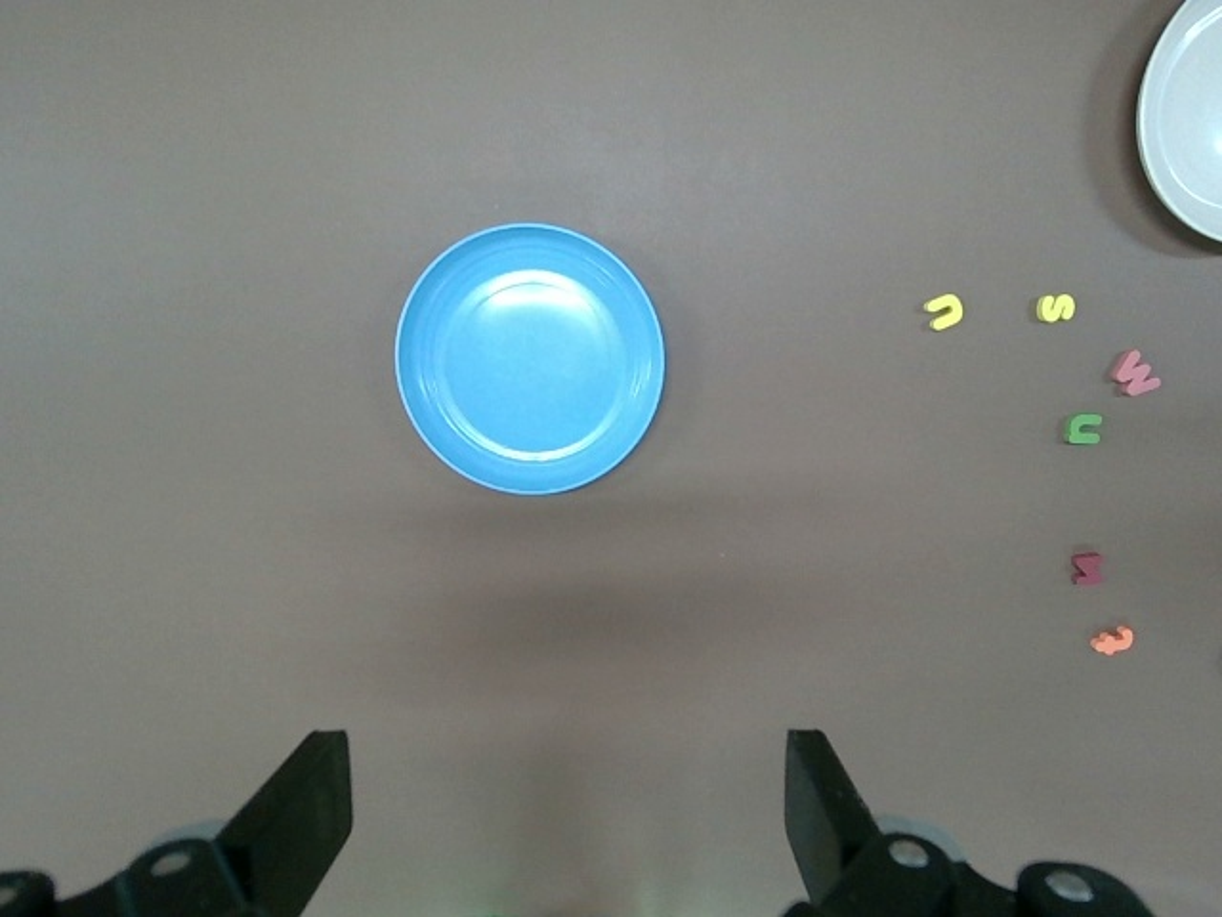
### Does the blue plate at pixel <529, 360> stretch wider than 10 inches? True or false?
false

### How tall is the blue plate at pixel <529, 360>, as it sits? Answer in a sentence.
The blue plate at pixel <529, 360> stands 0.7 inches high.

